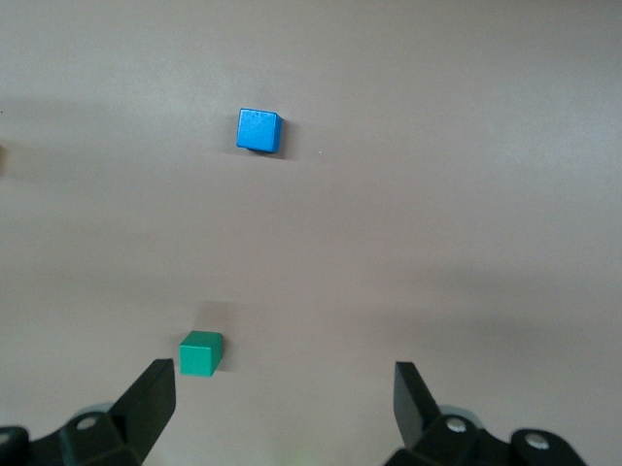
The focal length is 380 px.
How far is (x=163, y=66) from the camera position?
52.6 cm

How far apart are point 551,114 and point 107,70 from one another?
0.625m

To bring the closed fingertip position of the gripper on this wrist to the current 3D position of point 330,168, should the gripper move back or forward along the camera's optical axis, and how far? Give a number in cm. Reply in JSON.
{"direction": "forward", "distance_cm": 37.7}

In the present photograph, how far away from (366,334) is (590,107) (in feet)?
1.472

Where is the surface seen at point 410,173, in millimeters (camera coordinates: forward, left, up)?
(536, -139, 87)

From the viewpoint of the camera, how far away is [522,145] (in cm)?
52.2

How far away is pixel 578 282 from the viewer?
0.553 metres

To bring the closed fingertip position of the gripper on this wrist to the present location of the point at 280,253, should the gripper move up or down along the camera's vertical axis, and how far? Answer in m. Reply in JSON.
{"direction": "up", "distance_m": 0.031}

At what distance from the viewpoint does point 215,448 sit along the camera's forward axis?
639 millimetres

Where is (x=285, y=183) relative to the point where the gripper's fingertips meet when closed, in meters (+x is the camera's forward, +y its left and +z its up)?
(0.385, 0.030, 0.135)

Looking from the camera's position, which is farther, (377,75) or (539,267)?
(539,267)

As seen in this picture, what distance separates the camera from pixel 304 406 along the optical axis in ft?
2.017

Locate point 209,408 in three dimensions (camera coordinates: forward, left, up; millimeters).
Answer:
(625, 174, -291)

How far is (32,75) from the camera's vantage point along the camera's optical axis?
1.762ft

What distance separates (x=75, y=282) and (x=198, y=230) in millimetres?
224

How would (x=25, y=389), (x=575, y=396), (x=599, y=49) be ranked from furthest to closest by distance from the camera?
(x=25, y=389) → (x=575, y=396) → (x=599, y=49)

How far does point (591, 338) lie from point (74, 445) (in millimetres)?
684

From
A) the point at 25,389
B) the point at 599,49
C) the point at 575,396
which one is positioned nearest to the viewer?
the point at 599,49

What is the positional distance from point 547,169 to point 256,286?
0.456m

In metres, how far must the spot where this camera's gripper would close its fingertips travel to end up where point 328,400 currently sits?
0.495

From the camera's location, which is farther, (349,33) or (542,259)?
(542,259)

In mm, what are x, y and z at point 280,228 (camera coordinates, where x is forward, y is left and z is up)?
(561, 49, 9)

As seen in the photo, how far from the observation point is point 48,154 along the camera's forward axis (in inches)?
21.94

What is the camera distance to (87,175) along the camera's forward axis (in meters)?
0.560

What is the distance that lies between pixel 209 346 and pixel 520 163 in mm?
520

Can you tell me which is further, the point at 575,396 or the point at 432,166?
the point at 575,396

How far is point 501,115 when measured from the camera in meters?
0.516
